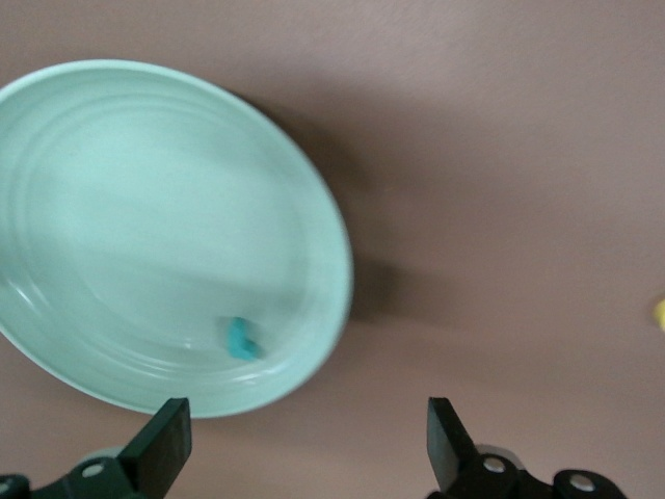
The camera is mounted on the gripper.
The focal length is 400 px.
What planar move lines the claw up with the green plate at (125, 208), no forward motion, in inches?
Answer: Left 3.9in / up 3.2in
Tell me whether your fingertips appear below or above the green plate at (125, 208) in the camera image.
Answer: Below
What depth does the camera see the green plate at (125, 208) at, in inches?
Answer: Approximately 8.2in
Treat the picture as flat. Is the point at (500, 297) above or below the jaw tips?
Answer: Above
